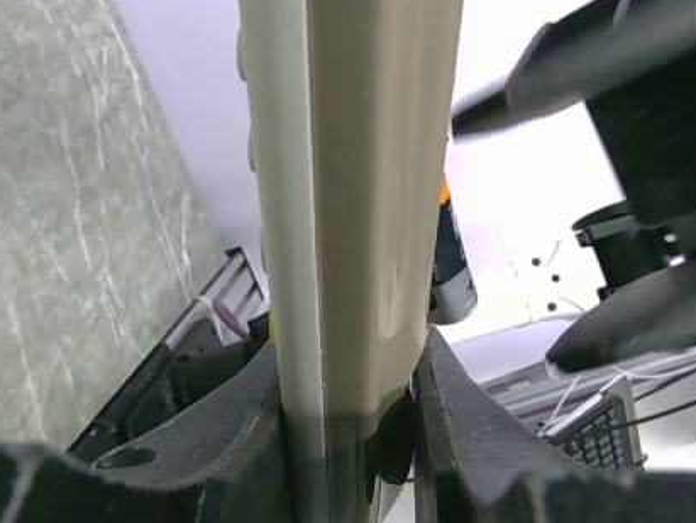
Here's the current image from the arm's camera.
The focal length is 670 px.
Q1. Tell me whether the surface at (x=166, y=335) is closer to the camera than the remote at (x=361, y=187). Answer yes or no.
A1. No.

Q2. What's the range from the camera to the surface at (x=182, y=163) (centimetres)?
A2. 71.4 cm.

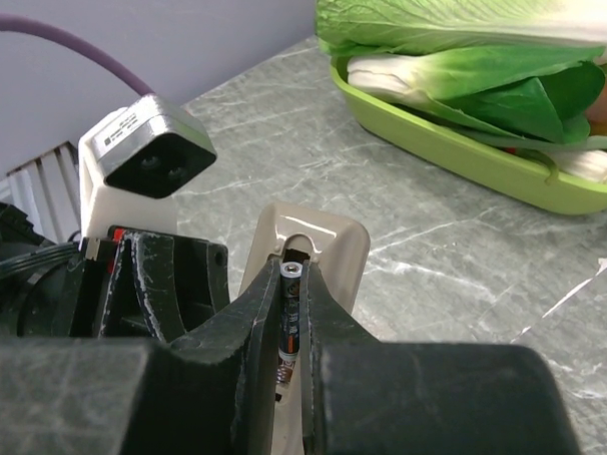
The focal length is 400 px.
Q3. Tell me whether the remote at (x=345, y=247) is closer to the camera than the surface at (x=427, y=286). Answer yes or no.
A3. Yes.

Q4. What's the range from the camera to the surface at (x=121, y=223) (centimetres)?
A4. 18.2 cm.

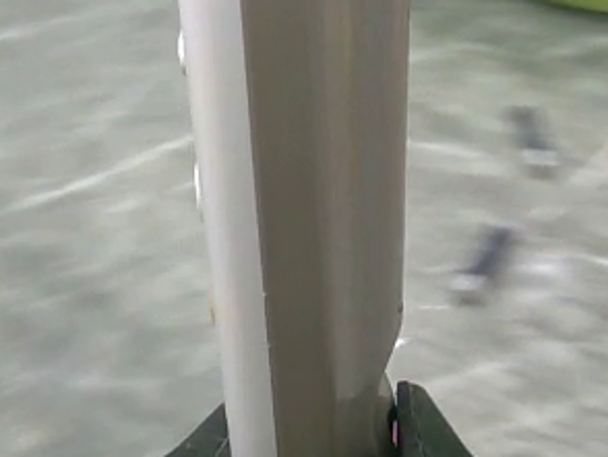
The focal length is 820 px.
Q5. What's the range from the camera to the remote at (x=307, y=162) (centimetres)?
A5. 8.2 cm.

